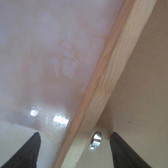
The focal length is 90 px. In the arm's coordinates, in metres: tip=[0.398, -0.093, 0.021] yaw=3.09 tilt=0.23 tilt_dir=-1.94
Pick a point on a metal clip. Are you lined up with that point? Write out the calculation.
Metal clip: at (95, 140)
Going straight down, the gripper lands at: (73, 130)
Gap right in the picture: about 0.026 m
Gap up in the picture: about -0.012 m
Picture right, in the arm's axes = (cos(yaw), sin(yaw)) = (cos(3.09), sin(3.09)) = (-0.999, 0.052)
Picture up, in the arm's axes = (-sin(yaw), cos(yaw)) = (-0.052, -0.999)
Move = gap right * picture right + gap up * picture up = 0.026 * (-0.999, 0.052) + (-0.012) * (-0.052, -0.999) = (-0.025, 0.013) m
Goal = tip + move = (0.398, -0.093) + (-0.025, 0.013) = (0.373, -0.080) m
Distance to move = sqrt((-0.025)^2 + 0.013^2) = 0.028 m
Lined up (within 0.02 m)? 0.028 >= 0.02, so no
